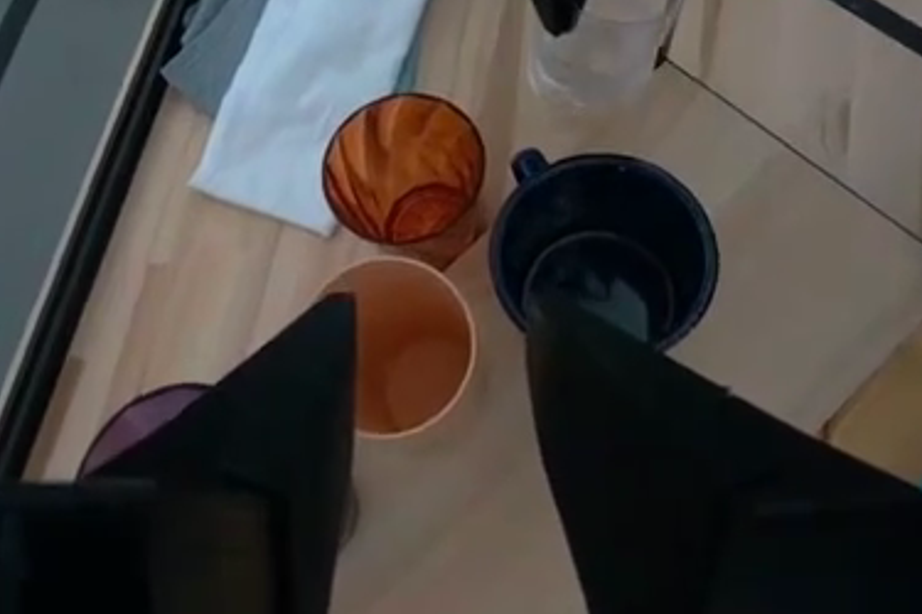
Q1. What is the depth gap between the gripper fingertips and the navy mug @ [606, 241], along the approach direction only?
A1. about 29.5 cm

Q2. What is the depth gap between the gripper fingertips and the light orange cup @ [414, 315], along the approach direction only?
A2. about 24.7 cm

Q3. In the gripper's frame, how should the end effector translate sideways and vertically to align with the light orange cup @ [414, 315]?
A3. 0.4 cm to the right, then 12.8 cm down

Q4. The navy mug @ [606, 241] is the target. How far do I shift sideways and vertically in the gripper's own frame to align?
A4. 10.7 cm to the right, then 11.0 cm down

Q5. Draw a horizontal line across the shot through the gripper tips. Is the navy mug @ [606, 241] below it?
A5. no

